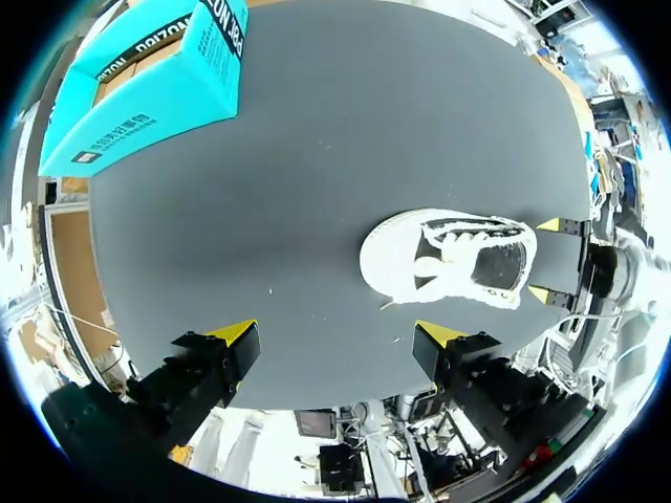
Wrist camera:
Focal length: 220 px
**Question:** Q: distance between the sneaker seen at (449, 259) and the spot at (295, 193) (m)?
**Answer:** 0.177 meters

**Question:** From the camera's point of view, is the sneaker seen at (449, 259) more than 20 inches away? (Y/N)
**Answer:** N

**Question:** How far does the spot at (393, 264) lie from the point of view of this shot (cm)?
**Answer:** 22.0 centimeters

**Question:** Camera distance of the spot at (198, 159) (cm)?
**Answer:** 22.4 centimeters

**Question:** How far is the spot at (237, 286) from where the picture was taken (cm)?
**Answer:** 25.5 centimeters

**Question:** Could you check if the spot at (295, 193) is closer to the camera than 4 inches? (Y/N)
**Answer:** N

